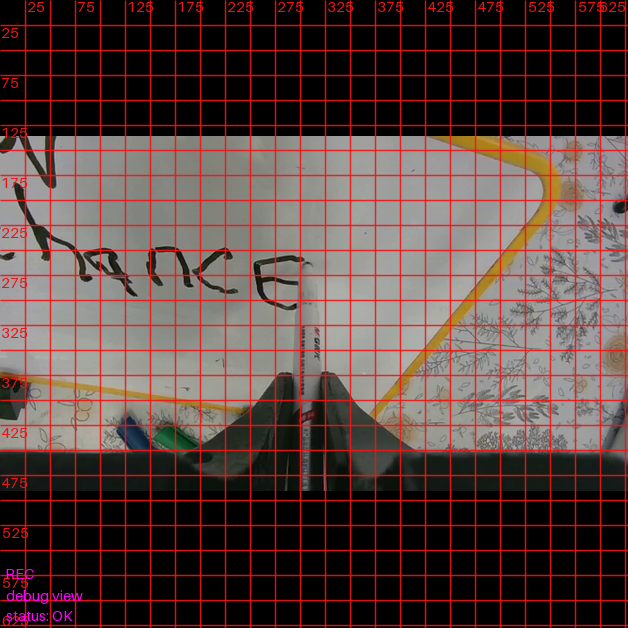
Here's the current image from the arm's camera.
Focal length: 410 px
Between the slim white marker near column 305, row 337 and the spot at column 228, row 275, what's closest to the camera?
the slim white marker near column 305, row 337
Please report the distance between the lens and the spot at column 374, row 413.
0.284 m
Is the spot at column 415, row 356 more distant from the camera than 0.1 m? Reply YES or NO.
YES
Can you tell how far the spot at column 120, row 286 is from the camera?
0.192 m
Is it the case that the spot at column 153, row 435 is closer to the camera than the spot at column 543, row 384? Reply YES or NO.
YES
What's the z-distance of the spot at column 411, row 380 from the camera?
0.337 m
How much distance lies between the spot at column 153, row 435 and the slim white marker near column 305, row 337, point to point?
0.195 m
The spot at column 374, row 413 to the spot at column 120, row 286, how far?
0.182 m
